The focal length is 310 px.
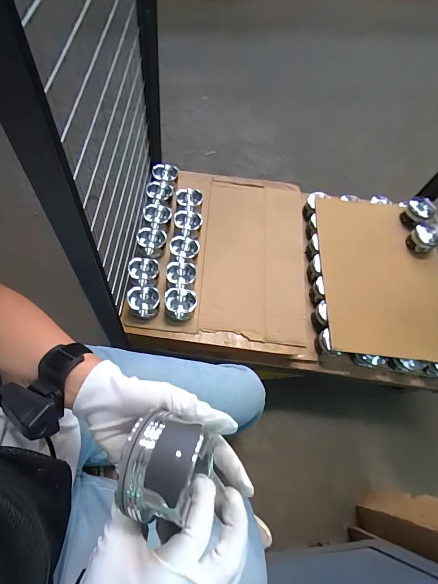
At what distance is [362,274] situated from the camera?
1.15 meters

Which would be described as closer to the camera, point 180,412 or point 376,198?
point 180,412

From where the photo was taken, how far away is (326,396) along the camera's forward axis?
38.85 inches

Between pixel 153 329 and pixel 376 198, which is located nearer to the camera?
pixel 153 329

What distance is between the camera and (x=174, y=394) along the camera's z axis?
25.8cm

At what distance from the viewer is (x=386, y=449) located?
3.228 ft

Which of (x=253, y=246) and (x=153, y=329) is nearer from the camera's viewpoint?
(x=153, y=329)

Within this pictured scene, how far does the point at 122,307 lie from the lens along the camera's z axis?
785 mm

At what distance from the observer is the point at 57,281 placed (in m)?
0.51

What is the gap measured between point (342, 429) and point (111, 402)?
93.4cm

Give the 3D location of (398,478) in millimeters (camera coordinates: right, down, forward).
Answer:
(552, 587, 965)

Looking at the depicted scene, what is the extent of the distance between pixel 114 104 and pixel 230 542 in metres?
0.68

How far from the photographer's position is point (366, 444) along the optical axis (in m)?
0.97

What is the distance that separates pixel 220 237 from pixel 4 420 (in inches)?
32.74

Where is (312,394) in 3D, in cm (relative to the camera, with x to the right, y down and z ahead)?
(29.0, 33.2, 98.7)

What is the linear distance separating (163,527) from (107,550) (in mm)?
46

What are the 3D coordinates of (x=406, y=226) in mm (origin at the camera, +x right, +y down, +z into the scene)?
(604, -201, 1130)

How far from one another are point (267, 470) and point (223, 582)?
33.28 inches

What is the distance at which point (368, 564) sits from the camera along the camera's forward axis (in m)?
0.57

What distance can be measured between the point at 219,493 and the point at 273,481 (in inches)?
31.91

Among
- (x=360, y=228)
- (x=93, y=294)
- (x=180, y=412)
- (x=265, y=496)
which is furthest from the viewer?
(x=360, y=228)

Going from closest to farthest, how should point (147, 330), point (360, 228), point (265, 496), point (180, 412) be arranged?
point (180, 412), point (147, 330), point (265, 496), point (360, 228)

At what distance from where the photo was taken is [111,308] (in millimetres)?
645
